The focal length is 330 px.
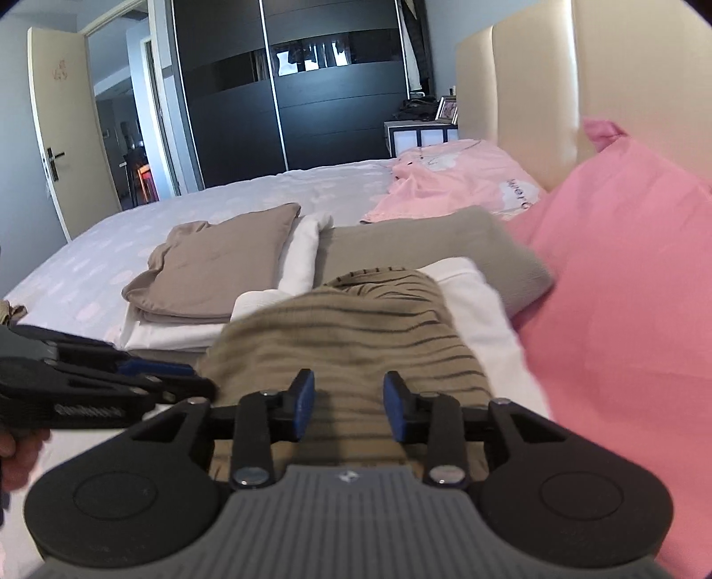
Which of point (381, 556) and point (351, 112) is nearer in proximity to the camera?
point (381, 556)

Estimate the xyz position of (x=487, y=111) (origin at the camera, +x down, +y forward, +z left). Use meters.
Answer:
(-0.649, 0.939, -0.470)

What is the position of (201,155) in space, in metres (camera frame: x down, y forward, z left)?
(-1.121, 2.222, 1.151)

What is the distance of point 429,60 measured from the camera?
1809mm

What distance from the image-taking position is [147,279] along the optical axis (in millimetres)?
364

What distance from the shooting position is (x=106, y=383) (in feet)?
0.401

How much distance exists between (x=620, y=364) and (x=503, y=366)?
97 millimetres

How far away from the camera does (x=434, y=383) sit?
0.146 meters

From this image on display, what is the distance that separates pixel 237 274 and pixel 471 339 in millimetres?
259

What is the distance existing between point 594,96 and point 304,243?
0.592m

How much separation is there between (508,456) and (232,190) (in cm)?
140.5

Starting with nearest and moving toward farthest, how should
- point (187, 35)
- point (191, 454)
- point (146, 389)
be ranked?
point (191, 454), point (146, 389), point (187, 35)

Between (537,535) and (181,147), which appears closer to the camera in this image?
(537,535)

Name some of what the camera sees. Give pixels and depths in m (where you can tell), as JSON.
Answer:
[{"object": "bed", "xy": [223, 201], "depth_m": 1.135}, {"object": "pale pink garment", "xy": [445, 178], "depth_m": 0.755}, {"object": "striped shirt", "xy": [356, 339]}]

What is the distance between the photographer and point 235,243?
1.329ft

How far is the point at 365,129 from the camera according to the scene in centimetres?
209.1

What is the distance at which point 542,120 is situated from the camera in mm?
620

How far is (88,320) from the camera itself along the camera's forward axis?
528 millimetres
